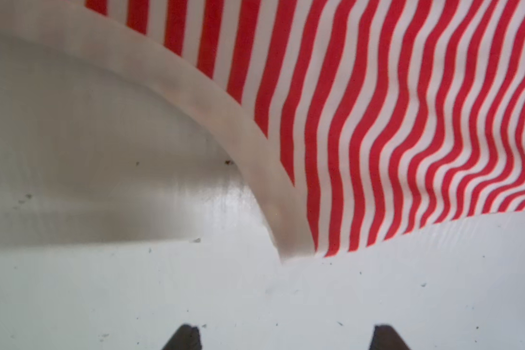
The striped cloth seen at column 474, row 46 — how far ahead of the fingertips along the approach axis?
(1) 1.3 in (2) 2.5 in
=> 2
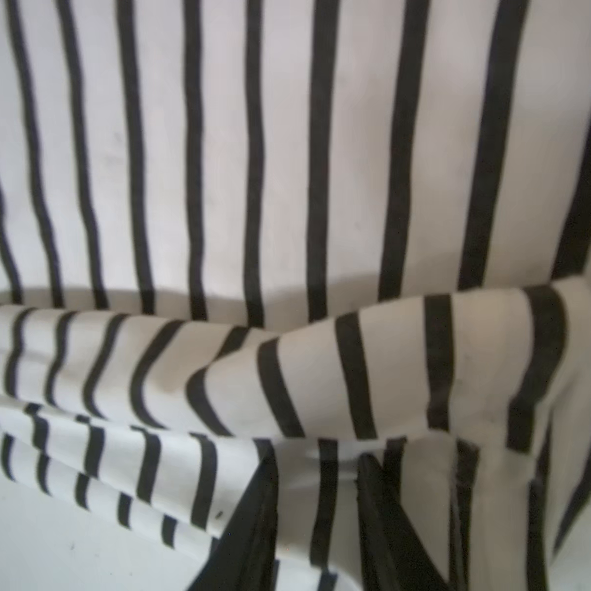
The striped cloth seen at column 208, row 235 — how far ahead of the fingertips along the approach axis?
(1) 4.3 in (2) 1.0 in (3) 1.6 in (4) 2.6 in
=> 2
